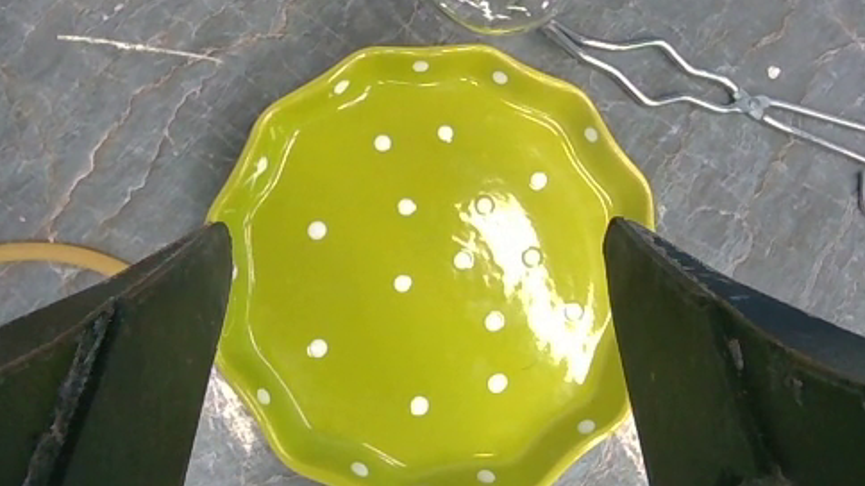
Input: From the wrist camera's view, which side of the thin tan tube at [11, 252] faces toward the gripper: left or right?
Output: right
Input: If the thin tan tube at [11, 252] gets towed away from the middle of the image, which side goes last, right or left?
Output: right
